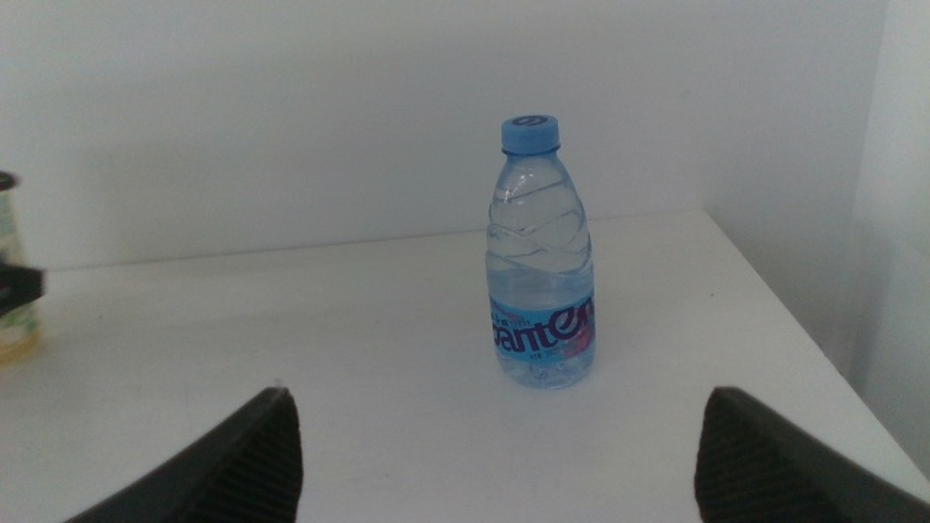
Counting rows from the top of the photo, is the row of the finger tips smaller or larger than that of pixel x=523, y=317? The row number is larger for the finger tips.
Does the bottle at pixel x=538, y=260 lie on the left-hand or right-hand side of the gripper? The bottle at pixel x=538, y=260? right.
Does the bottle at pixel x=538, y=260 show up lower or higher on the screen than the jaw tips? The bottle at pixel x=538, y=260 is higher in the photo.
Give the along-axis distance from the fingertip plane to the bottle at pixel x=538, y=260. 247 millimeters.
